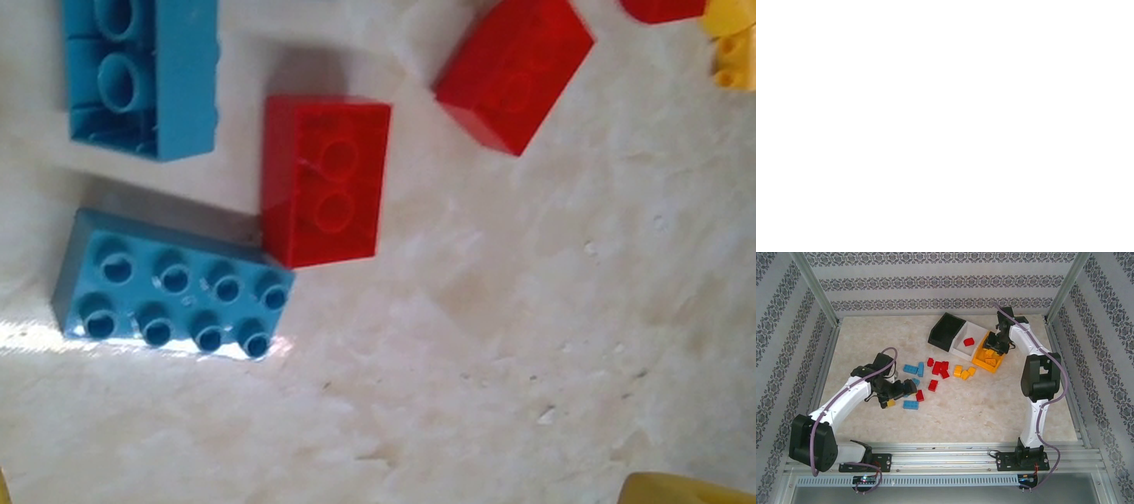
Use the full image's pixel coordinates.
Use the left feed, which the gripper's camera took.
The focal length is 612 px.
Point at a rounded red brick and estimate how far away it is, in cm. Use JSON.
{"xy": [513, 62], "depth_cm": 19.3}
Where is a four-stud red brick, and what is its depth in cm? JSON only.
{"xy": [322, 181], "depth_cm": 17.8}
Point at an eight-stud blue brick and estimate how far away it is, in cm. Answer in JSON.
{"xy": [173, 287], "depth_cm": 16.7}
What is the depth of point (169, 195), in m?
0.18
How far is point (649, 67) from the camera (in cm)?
26.0
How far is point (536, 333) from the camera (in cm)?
29.5
